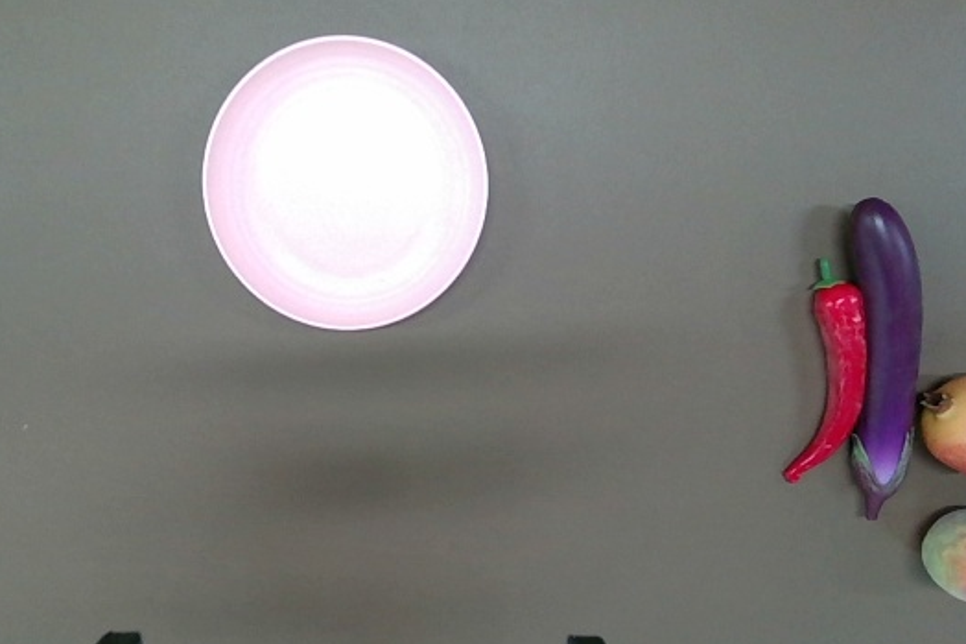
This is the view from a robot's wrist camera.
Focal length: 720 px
Say whether the red chili pepper appears up or down from the pink plate near x=345, y=161 in the image.
down
which direction does the red chili pepper need to be dragged to reach the pink plate near x=345, y=161, right or left?
left
Horizontally, relative to the purple eggplant, is the pink plate near x=345, y=161 left or right in the picture?
left
Does the width of the pink plate near x=345, y=161 fall short of 4in? Return a boolean.
false
